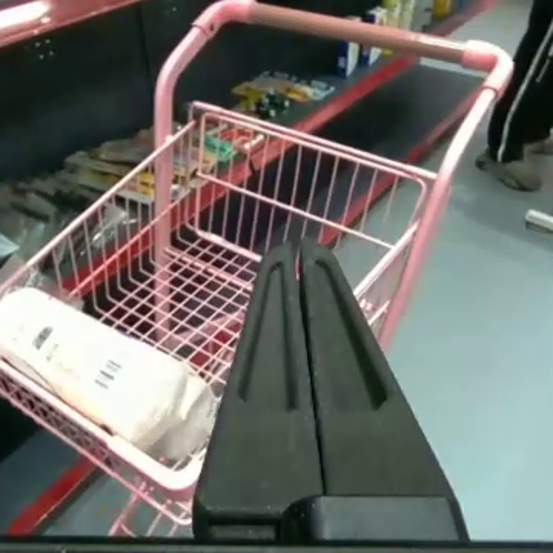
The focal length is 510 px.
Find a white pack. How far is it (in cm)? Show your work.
Position in the image: (94, 369)
Opposite edges: (78, 410), (122, 335)
Span in pixels = √((122 - 78)² + (410 - 335)²) = 87 px
True span ≈ 7.4 cm
Distance from the camera = focal length · true span / span in pixels = 510 · 7.4 / 87 = 43.4 cm
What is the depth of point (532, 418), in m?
1.073
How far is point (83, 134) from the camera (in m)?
1.061
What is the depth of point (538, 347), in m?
1.199
